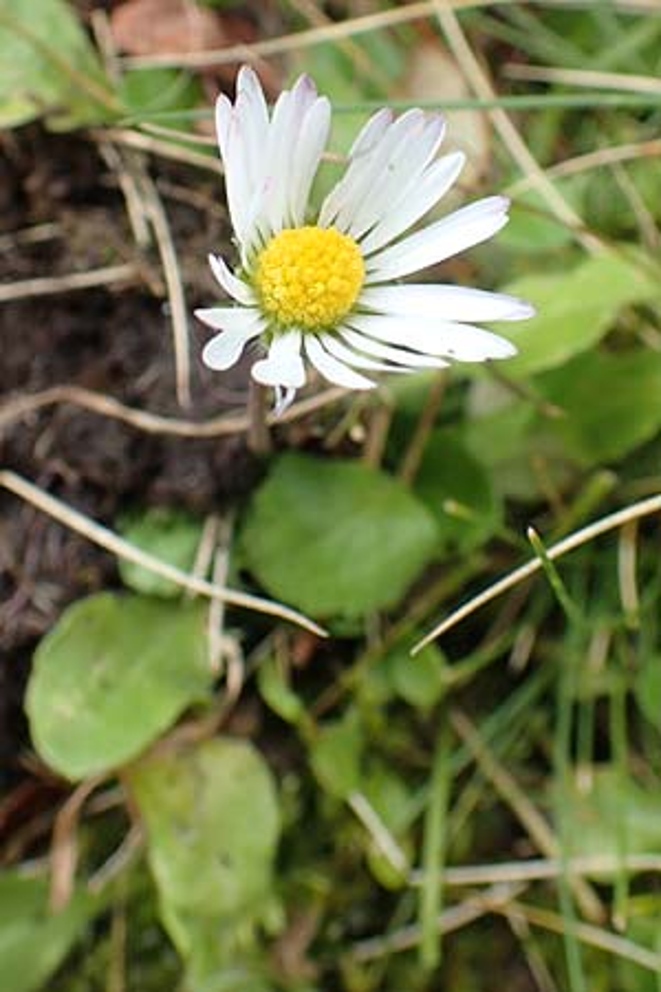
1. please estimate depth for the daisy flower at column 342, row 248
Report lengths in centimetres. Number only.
15.8
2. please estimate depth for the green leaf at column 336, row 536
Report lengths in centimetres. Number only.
18.1
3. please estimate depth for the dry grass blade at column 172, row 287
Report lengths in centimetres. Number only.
18.5
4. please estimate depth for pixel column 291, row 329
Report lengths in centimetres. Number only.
15.6
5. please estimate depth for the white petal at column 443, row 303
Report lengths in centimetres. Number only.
15.6
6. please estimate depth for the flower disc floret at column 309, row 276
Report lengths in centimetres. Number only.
15.6
